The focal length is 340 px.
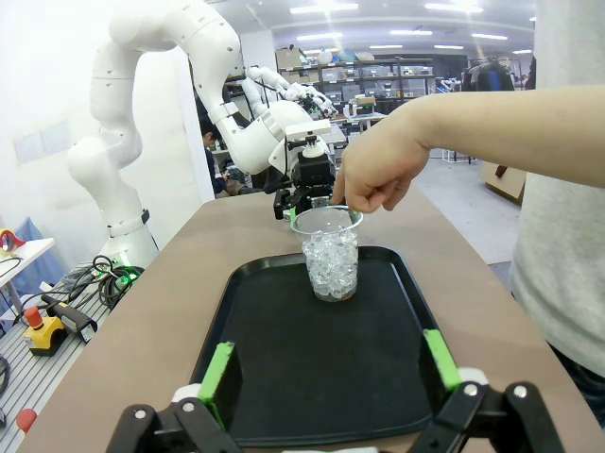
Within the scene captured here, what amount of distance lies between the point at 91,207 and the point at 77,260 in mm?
467

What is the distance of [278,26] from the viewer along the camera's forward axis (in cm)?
512.1

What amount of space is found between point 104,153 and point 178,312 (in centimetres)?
47.0

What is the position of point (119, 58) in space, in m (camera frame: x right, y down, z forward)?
(-0.394, -0.402, 0.628)

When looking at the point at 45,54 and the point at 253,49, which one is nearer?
the point at 45,54

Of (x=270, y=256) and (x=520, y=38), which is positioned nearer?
(x=270, y=256)

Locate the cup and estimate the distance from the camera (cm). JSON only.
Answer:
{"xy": [330, 256], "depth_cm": 38.7}

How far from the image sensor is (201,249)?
66.0 centimetres

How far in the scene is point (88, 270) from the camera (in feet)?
2.918

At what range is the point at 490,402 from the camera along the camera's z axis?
8.7cm

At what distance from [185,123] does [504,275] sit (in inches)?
83.07

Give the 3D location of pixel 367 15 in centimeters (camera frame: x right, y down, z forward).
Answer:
(118.4, -369.6, 483.0)

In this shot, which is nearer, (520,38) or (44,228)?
(44,228)

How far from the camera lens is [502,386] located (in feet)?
0.813

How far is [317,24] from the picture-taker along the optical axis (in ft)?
16.595

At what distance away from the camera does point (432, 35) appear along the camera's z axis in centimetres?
497.6

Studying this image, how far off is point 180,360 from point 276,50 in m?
6.026

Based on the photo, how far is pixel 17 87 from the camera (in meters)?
1.677
